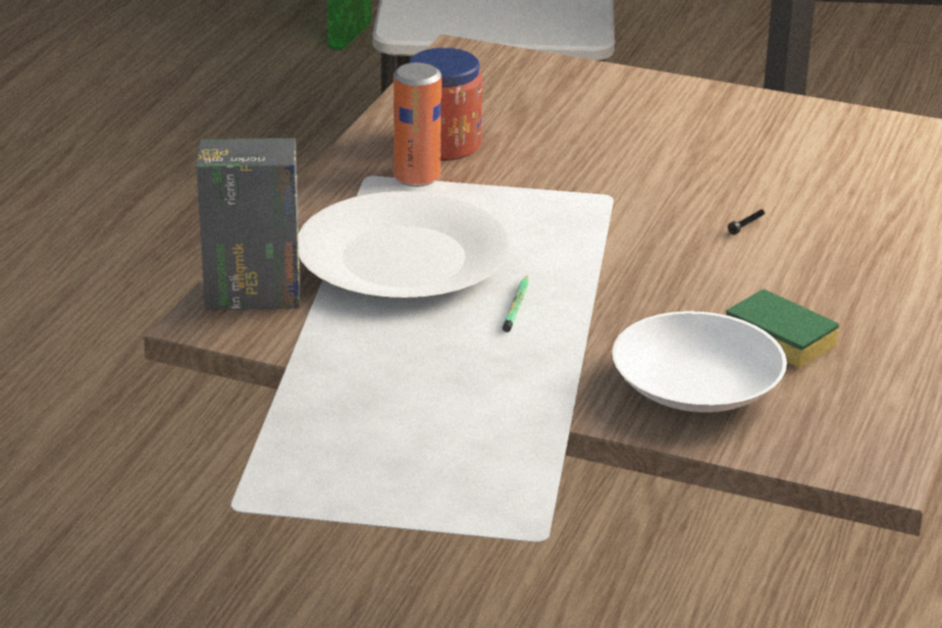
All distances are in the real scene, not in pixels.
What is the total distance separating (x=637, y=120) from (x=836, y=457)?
2.367 feet

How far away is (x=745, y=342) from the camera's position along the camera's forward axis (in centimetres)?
213.9

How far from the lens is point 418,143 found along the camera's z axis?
241.7cm

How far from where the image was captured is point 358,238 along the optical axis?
2337 mm

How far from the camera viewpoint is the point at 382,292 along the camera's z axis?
2.212 metres

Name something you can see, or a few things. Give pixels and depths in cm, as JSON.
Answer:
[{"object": "bolt", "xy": [737, 226], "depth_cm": 235.8}, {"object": "bowl", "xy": [699, 360], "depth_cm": 213.8}]

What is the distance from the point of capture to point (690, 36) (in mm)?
5033

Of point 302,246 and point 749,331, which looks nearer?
point 749,331

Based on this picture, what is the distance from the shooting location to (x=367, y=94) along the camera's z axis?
473.9cm

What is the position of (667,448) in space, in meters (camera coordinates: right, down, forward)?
(0.185, 0.127, 2.013)

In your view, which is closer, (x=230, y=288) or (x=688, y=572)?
(x=230, y=288)

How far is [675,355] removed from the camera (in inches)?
84.36

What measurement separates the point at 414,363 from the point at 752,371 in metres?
0.333

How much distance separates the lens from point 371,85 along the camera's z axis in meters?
4.778

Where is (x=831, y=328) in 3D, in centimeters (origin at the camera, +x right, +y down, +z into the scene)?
(36.1, 1.4, 215.1)

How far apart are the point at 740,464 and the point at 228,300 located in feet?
1.858

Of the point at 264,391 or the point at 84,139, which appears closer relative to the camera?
the point at 264,391

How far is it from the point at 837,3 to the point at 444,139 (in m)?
2.931
